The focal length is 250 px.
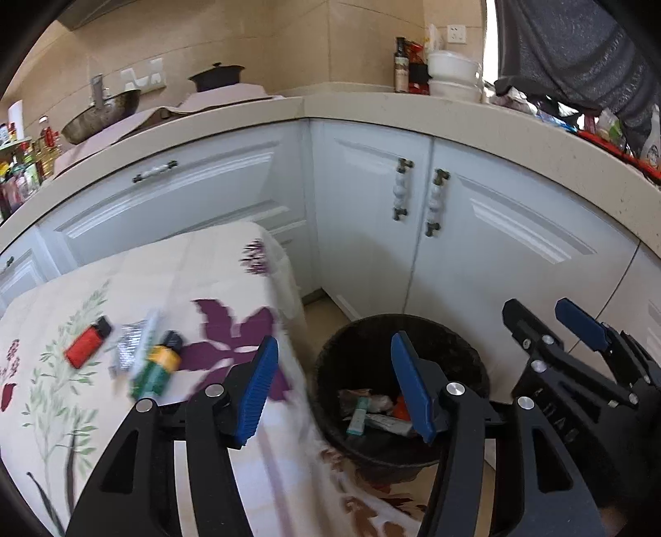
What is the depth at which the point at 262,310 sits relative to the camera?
0.218 m

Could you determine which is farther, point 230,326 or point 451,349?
point 451,349

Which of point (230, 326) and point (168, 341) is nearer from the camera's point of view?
point (168, 341)

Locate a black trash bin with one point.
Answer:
(373, 452)

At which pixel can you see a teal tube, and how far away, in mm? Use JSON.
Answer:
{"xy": [358, 415], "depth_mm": 392}

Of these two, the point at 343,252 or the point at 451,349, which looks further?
the point at 343,252

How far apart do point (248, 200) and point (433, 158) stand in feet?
1.590

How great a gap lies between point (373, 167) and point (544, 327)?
1.507 feet

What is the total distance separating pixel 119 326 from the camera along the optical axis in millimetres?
197

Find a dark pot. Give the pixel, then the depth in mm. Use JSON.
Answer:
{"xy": [217, 76], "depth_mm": 556}

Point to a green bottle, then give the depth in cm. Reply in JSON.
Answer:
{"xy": [158, 367], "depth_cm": 14.7}

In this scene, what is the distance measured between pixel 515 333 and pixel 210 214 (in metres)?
0.672

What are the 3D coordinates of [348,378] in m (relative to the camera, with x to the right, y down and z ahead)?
(0.026, 0.186, 0.442)

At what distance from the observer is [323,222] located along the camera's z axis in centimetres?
76.3

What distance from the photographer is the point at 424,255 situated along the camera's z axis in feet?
1.513

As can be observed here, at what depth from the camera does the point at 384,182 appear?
18.59 inches

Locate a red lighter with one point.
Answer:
(87, 343)

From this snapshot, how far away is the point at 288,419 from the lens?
14.4cm

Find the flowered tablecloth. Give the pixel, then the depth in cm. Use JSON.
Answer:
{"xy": [123, 284], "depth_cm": 25.0}

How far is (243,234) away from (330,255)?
50.4cm

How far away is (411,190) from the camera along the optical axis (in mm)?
416

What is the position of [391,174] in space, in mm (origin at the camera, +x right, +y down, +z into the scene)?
(109, -195, 445)

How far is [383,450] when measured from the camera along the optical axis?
33.2cm
